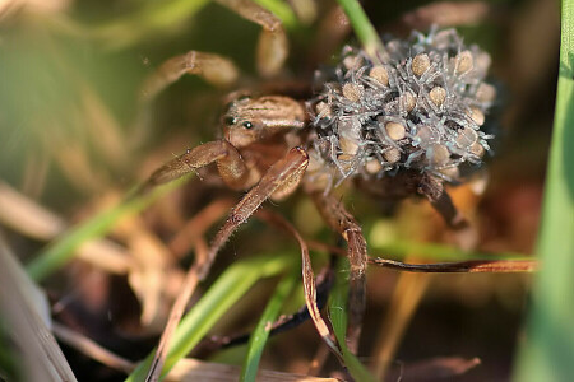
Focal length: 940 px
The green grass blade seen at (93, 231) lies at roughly 0.04 meters from the camera.
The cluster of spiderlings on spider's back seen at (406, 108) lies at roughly 0.04 meters from the camera.
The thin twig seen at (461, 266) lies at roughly 0.04 meters from the camera.
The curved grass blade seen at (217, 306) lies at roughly 0.04 meters from the camera.
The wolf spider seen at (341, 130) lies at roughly 0.04 meters from the camera.
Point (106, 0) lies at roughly 0.05 meters from the camera.
